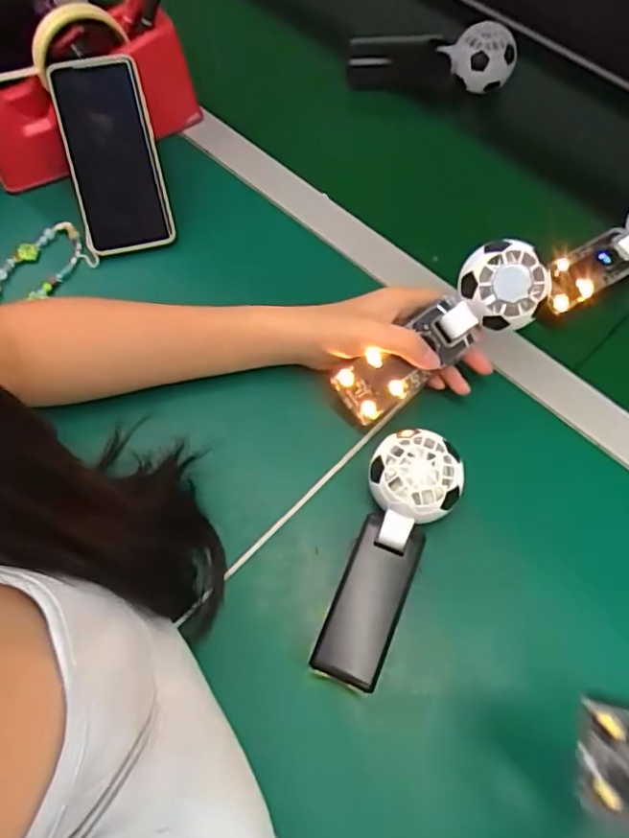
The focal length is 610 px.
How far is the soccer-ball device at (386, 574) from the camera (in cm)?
39.6
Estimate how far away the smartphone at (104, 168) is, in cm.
51.8
